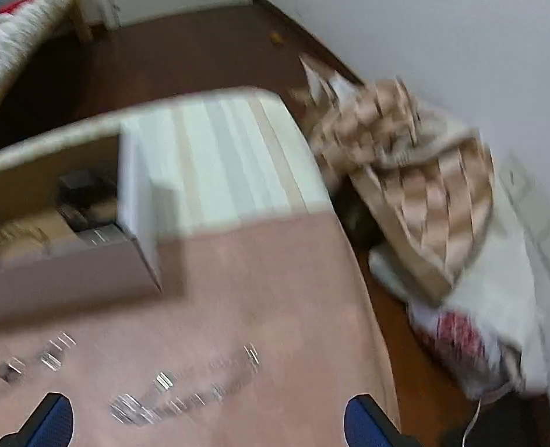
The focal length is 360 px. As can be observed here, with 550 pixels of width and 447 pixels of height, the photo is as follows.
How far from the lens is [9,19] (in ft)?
2.968

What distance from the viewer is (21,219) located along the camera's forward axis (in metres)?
0.295

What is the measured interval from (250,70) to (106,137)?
4.158ft

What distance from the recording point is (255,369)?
21.7cm

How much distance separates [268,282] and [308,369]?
2.75 inches

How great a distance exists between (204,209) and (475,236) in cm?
51.1

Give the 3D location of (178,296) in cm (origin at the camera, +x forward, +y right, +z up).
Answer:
(24.9, -6.9, -5.2)

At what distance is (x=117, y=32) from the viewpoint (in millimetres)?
1866

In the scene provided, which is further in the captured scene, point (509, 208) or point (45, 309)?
point (509, 208)

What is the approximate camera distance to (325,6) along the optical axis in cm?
126.6

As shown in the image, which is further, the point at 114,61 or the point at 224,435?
the point at 114,61

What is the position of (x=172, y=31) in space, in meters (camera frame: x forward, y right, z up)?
(1.770, -0.505, 1.110)

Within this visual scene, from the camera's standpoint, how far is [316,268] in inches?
10.55

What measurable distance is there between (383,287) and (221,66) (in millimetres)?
1135

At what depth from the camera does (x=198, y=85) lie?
1319mm

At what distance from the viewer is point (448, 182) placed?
2.143 ft

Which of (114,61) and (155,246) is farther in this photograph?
(114,61)

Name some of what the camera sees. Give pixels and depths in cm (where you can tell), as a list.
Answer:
- dark chain (6, 372)
- open cardboard box (47, 298): 22.4 cm
- silvery chain (187, 394)
